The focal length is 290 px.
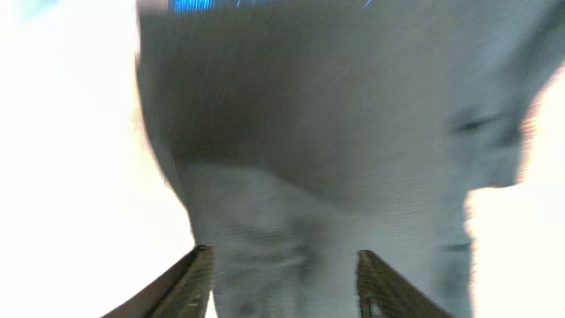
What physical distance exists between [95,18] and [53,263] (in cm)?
17.5

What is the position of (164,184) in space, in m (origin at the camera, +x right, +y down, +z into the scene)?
(-0.088, 0.018, 0.213)

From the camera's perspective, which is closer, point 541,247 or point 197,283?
point 197,283

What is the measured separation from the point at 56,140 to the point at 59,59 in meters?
0.054

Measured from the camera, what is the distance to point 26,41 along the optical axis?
0.590ft

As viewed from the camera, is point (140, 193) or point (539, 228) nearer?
point (140, 193)

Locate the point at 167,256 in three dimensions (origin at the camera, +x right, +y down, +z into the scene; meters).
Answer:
(-0.090, 0.076, 0.222)

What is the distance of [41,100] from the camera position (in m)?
0.187

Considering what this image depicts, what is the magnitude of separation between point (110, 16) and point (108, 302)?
0.208 meters

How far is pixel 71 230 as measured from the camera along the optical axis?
0.204 meters

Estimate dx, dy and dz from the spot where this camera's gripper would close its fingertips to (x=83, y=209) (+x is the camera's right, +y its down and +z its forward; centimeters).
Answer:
(-14.3, 0.2, 10.9)

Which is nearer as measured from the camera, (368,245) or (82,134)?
(82,134)

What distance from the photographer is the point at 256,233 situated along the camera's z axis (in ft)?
0.705

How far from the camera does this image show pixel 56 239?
204 millimetres

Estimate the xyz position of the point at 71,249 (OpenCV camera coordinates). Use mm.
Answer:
(-154, 66, 207)

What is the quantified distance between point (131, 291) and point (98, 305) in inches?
1.01

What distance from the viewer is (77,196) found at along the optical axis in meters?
0.202

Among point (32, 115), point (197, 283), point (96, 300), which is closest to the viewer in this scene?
point (197, 283)

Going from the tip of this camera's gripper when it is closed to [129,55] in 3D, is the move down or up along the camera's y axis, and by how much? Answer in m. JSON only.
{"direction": "up", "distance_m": 0.104}

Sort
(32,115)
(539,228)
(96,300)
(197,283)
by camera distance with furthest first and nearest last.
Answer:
(539,228) → (96,300) → (32,115) → (197,283)

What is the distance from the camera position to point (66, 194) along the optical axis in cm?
20.0

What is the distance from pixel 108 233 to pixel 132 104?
9.7 centimetres

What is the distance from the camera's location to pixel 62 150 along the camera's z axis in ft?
0.639

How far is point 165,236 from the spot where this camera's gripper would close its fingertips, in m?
0.155

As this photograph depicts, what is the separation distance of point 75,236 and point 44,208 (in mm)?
28

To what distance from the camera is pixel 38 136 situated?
7.50 inches

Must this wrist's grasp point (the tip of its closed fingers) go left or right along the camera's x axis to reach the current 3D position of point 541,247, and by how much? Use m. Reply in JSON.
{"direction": "right", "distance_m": 0.270}
